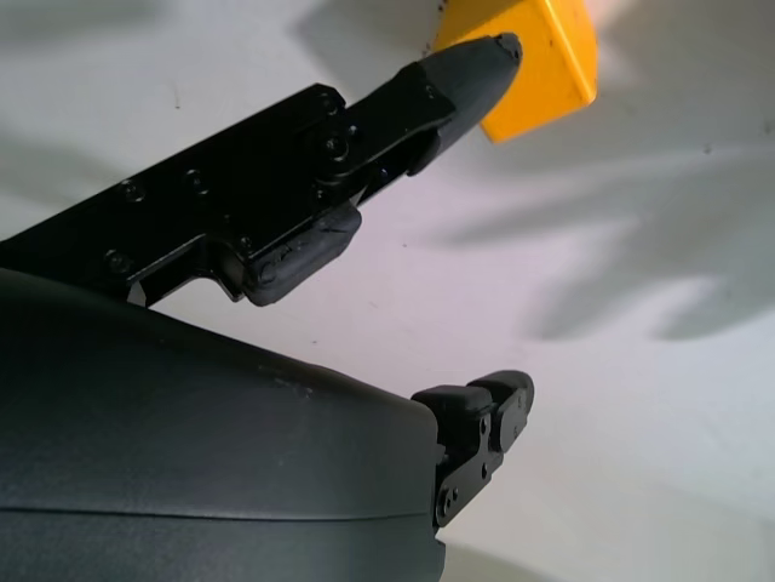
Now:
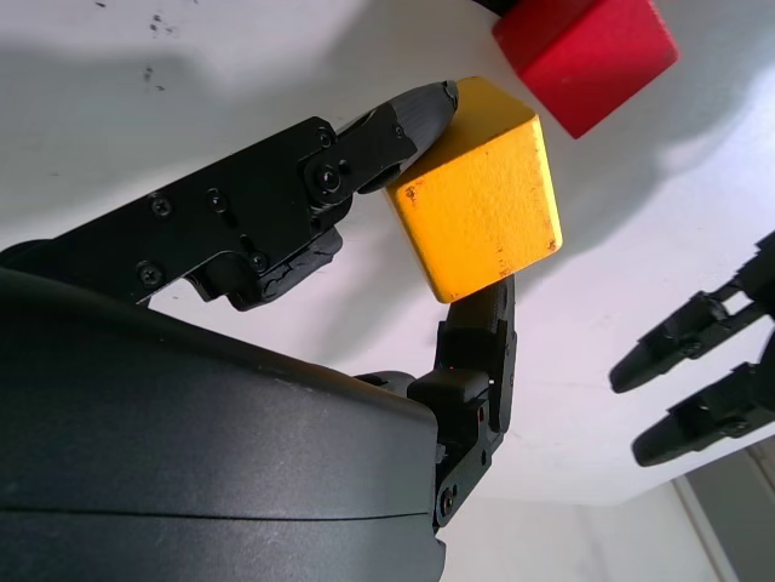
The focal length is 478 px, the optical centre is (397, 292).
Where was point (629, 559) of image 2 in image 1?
out of view
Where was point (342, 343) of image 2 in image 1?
[554, 309]
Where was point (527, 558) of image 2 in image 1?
[706, 559]
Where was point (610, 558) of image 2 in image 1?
out of view
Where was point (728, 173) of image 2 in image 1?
out of view
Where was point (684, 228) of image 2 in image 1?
out of view
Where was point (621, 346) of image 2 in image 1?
out of view
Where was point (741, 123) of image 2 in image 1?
out of view
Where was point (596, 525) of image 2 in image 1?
out of view
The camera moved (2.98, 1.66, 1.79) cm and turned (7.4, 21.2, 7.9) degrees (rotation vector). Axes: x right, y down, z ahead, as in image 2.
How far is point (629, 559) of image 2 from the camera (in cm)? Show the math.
Same point in image 1: out of view, so can't triangulate
Depth: about 80.3 cm
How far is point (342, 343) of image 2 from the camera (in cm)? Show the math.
Same point in image 1: (554, 309)
Lens distortion: small
Without the rotation = (554, 309) rotated by (-7.4, -21.2, -7.9) degrees = (378, 361)
Parallax in x = 378 - 342 = 36 px
Pixels from centre = 378 - 397 = -19 px
Depth = (focal length * move right - pixels from centre * move ahead) / parallax = (478 * 2.98 - (-19) * 1.79) / 36 = (1424.44 - (-34.01)) / 36 = 1458.45 / 36 = 40.5 cm
